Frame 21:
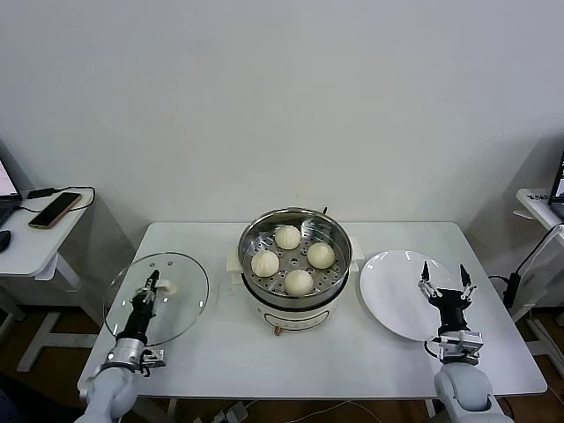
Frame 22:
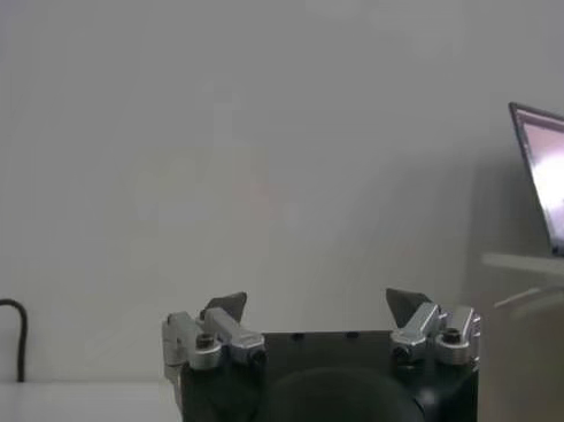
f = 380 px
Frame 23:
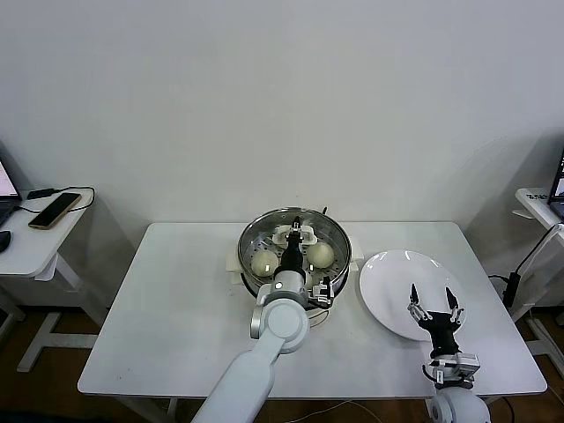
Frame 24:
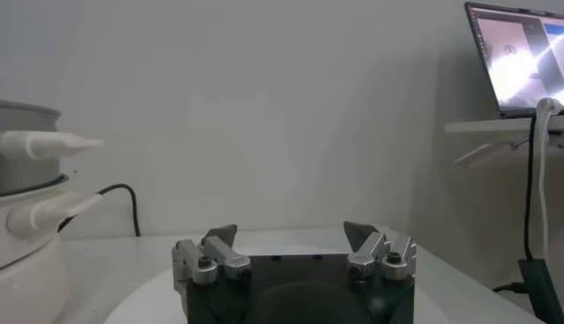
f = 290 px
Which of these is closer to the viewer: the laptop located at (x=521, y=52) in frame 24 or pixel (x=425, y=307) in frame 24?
Pixel (x=425, y=307) in frame 24

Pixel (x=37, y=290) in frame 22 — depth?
49.2 centimeters

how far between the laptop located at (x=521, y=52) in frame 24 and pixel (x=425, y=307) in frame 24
53.2 centimeters

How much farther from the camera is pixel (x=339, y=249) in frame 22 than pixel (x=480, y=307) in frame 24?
23.4 centimeters

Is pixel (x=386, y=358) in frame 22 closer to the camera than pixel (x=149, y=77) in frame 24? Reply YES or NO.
YES

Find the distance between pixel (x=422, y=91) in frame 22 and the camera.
58.2 centimeters

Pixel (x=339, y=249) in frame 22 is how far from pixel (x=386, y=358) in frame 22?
43.8 centimeters

